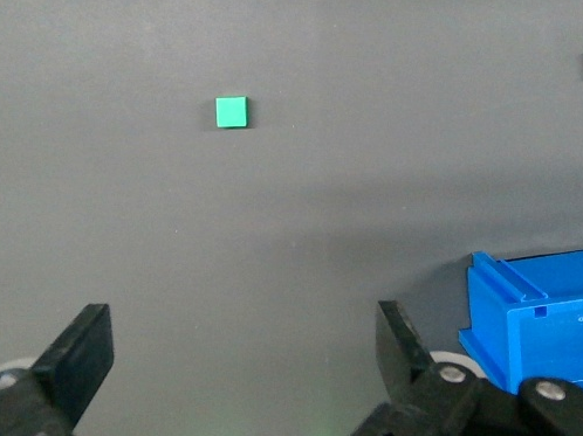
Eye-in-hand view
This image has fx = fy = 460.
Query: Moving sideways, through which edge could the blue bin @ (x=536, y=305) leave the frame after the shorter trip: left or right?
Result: Right.
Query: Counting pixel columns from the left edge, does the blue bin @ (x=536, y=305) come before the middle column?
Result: No.
